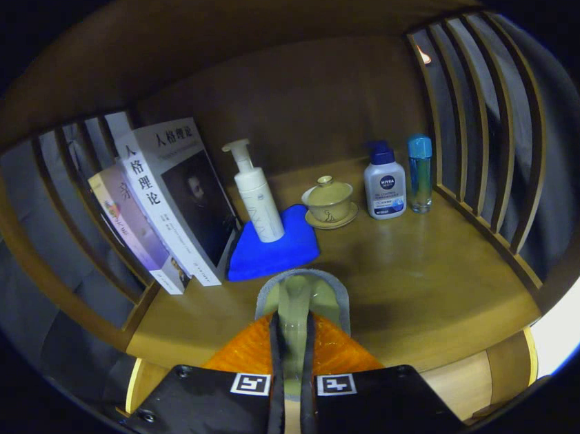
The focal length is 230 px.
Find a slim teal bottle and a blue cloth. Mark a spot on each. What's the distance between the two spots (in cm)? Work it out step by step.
Slim teal bottle: at (419, 142), depth ≈ 25.5 cm
Blue cloth: at (260, 259), depth ≈ 30.4 cm
Gap in the image plane ≈ 28.4 cm
Depth gap = 30.4 - 25.5 = 4.9 cm
Total distance = √(gap in the image plane² + depth gap²) = √(28.4² + 4.9²) = 28.8 cm
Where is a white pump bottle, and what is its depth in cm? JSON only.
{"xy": [251, 180], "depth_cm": 29.4}
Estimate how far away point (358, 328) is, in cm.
19.7
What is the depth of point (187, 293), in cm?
30.3
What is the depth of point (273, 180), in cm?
39.5
